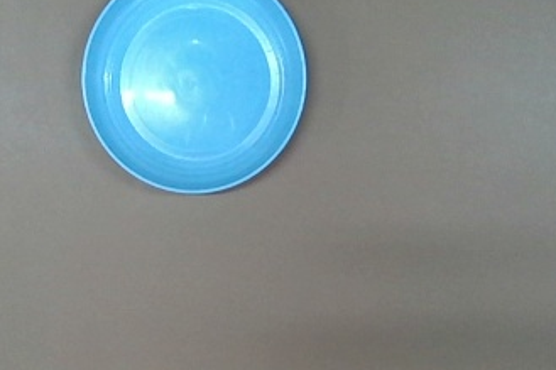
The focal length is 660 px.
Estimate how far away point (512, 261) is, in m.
0.623
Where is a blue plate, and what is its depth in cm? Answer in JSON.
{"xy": [195, 78], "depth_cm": 59.8}
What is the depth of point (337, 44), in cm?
59.6
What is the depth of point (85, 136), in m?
0.614
